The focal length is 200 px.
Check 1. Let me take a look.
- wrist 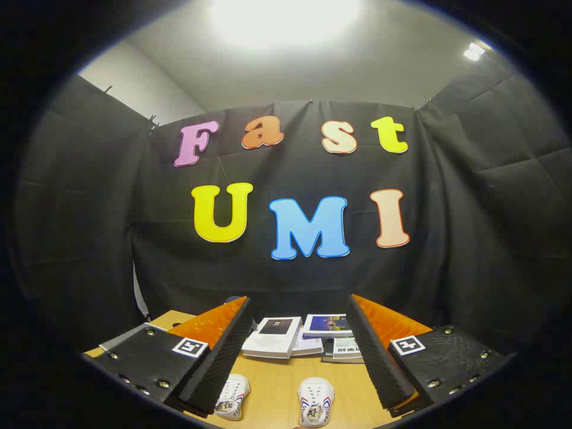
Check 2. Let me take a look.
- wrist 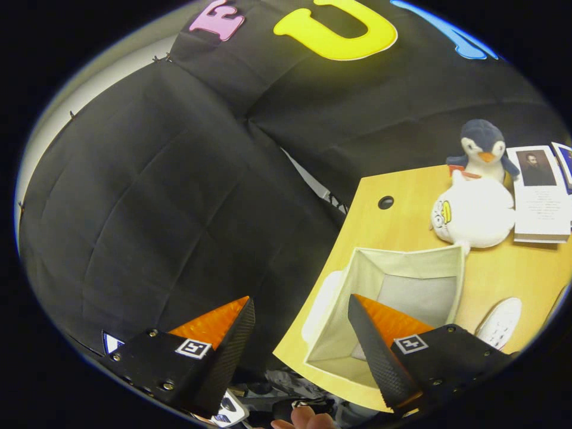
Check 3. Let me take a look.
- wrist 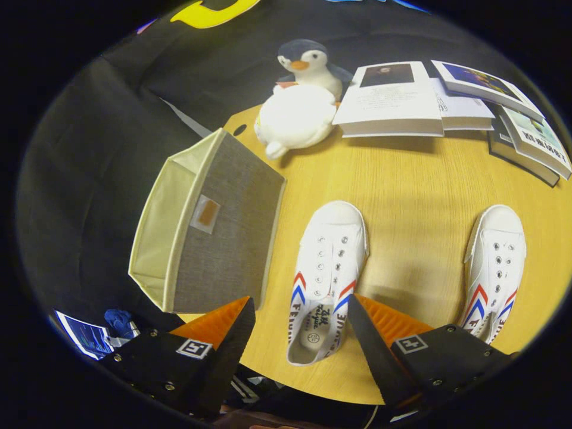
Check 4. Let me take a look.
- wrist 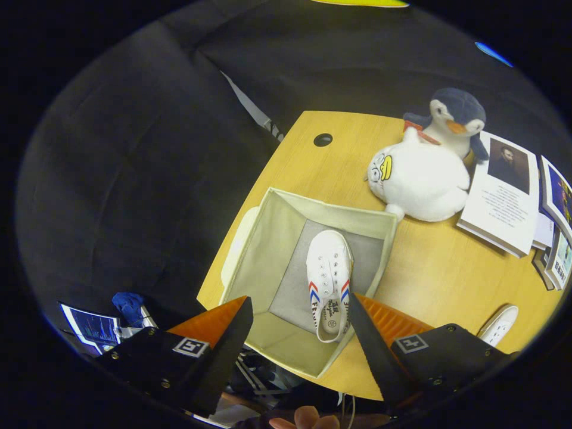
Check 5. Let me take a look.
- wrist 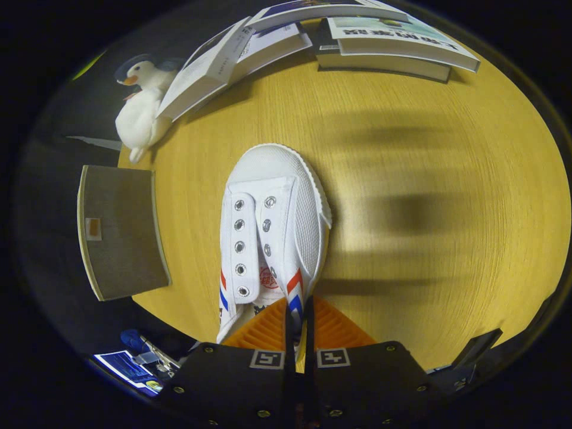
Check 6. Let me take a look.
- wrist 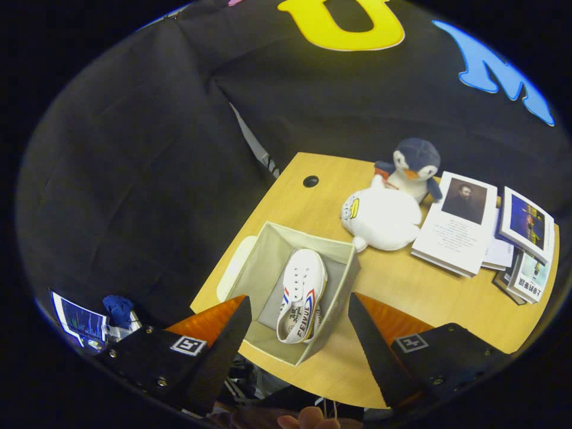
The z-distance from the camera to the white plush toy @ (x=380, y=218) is 0.379 m.
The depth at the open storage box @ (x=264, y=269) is 0.443 m.
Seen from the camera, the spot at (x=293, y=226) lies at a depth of 0.608 m.
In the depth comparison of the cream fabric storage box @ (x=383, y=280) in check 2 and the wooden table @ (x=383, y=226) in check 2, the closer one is the cream fabric storage box.
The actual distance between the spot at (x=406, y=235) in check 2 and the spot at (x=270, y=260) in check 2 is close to 0.678 m.
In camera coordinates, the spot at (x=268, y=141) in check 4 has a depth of 0.990 m.
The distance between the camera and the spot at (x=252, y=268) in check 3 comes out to 0.280 m.
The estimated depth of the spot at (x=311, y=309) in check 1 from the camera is 0.808 m.
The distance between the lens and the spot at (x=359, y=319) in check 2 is 0.111 m.
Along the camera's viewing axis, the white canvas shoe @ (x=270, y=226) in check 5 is 0.132 m out.
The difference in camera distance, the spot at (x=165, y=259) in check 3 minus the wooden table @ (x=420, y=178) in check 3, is 0.091 m.
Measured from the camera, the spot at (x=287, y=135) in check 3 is 0.320 m away.
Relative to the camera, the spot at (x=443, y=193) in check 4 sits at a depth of 0.240 m.
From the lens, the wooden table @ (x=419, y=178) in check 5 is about 0.153 m away.
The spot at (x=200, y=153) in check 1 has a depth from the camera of 1.018 m.
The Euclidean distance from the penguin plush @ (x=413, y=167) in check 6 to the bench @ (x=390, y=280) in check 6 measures 0.297 m.
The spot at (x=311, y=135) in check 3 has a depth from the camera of 0.307 m.
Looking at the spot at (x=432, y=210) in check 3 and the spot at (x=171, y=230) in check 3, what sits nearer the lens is the spot at (x=432, y=210) in check 3.
